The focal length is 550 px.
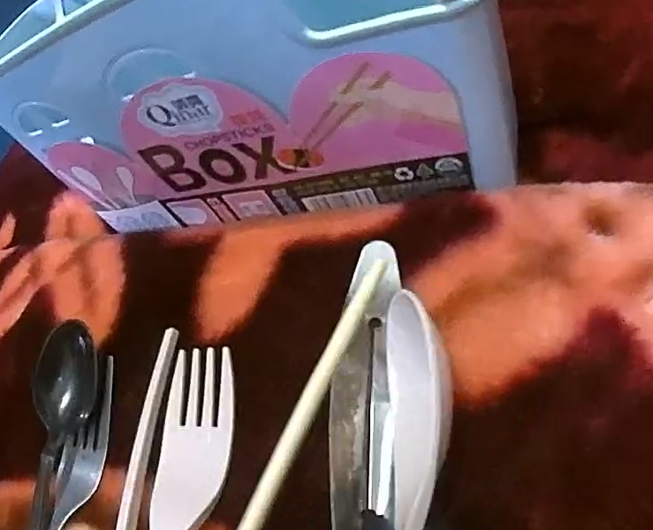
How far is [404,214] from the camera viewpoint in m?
0.176

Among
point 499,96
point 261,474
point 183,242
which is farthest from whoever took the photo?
point 183,242

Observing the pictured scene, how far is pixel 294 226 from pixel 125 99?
7.5 cm

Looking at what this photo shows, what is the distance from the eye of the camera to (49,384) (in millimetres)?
174

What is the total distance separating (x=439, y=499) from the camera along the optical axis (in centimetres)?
11.5

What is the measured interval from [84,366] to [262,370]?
0.068m

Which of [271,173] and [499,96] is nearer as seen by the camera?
[499,96]

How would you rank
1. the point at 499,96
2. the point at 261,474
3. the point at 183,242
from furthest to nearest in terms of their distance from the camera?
the point at 183,242
the point at 499,96
the point at 261,474

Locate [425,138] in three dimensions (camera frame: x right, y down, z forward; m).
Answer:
(0.029, -0.040, 0.163)

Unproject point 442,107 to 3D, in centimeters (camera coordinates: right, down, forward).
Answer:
(3.2, -4.7, 15.2)

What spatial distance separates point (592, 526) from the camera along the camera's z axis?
0.099 meters

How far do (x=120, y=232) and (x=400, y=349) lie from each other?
16.9 centimetres

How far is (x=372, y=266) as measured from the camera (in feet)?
0.516

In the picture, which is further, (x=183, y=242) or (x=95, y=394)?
(x=183, y=242)

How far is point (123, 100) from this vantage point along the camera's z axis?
0.164m

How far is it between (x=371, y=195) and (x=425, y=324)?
74mm

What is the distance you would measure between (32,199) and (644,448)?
1.214 ft

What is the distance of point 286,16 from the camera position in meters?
0.131

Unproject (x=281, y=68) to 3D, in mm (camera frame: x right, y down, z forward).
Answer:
(-14, -56, 147)

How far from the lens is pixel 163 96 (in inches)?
6.31

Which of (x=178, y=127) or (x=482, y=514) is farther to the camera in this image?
(x=178, y=127)

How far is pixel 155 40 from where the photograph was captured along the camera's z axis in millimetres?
141

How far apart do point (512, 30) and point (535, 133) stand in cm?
6.3
